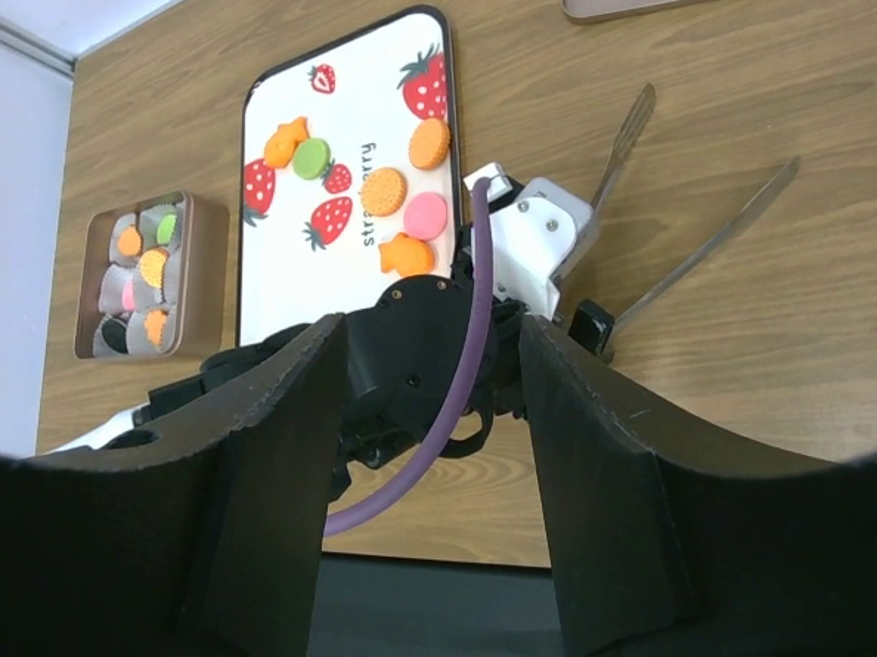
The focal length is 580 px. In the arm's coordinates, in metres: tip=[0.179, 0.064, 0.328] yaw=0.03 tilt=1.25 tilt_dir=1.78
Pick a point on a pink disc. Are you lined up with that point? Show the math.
Pink disc: pixel (425, 213)
Going straight down, the gripper lands at: (642, 448)
Error right in the image ≈ -0.157 m
Error up in the image ≈ 0.210 m
Image right, in the arm's axes = (cos(yaw), sin(yaw)) = (cos(0.03), sin(0.03)) = (1.000, 0.030)
Image up, in the arm's axes = (-sin(yaw), cos(yaw)) = (-0.030, 1.000)
Move = error right × image right + error up × image up = -0.157 × (1.000, 0.030) + 0.210 × (-0.030, 1.000) = (-0.163, 0.205) m
New position = tip + move = (0.179, 0.064) + (-0.163, 0.205) = (0.016, 0.269) m
Distance to move = √((-0.163)² + 0.205²) = 0.262 m
Lined up (within 0.02 m)? 0.262 ≥ 0.02, so no
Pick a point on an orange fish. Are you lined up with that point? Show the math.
Orange fish: pixel (405, 254)
Going straight down, the gripper lands at: (642, 448)
Error right in the image ≈ -0.176 m
Error up in the image ≈ 0.172 m
Image right, in the arm's axes = (cos(yaw), sin(yaw)) = (cos(0.03), sin(0.03)) = (1.000, 0.030)
Image up, in the arm's axes = (-sin(yaw), cos(yaw)) = (-0.030, 1.000)
Move = error right × image right + error up × image up = -0.176 × (1.000, 0.030) + 0.172 × (-0.030, 1.000) = (-0.181, 0.167) m
New position = tip + move = (0.179, 0.064) + (-0.181, 0.167) = (-0.002, 0.231) m
Distance to move = √((-0.181)² + 0.167²) = 0.246 m
Lined up (within 0.02 m)? 0.246 ≥ 0.02, so no
